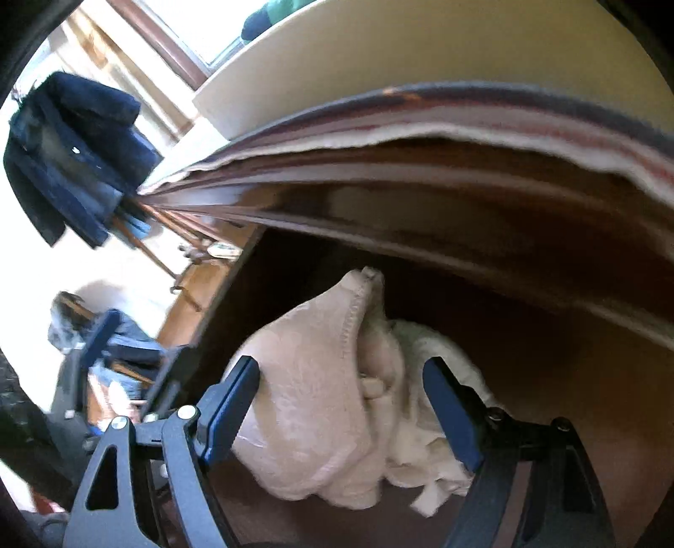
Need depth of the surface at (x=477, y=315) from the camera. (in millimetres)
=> 157 mm
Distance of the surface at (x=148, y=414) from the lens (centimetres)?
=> 9.0 cm
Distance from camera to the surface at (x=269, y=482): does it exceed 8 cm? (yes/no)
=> yes
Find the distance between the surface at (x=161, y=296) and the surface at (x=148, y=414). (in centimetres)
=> 163.8 cm
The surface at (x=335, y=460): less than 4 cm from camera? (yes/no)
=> no
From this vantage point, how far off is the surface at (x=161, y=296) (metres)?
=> 1.361 m
